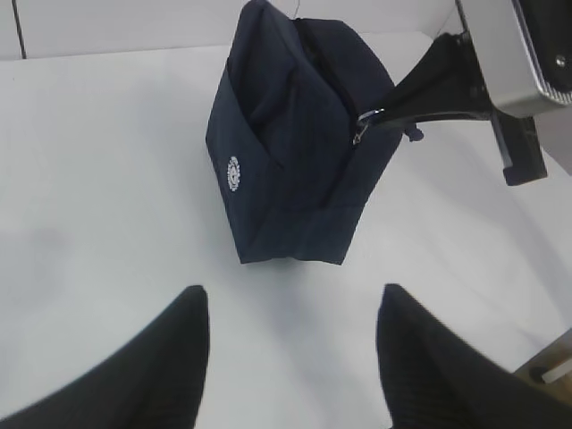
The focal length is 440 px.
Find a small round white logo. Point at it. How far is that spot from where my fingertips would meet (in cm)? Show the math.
Where the fingertips would meet: pixel (294, 315), depth ≈ 12.0 cm
Small round white logo: pixel (234, 172), depth ≈ 42.4 cm
Forward = object depth − fingertip depth = 42.4 − 12.0 = 30.4 cm
Right of the fingertips ≈ -5.2 cm
Down from the fingertips ≈ -5.8 cm
Distance = √(forward² + right² + down²) = √(30.4² + (-5.2)² + (-5.8)²) = 31.4 cm
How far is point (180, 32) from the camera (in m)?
0.641
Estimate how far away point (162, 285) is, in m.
0.431
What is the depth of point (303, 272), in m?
0.487
